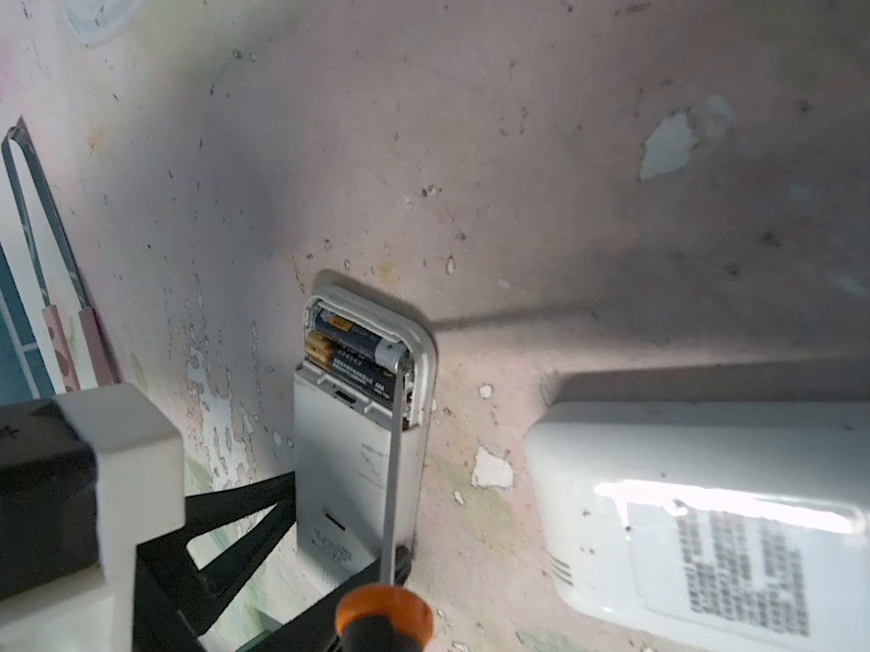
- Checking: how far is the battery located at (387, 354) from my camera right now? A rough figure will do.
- 177mm
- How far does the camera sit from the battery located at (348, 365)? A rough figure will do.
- 190mm
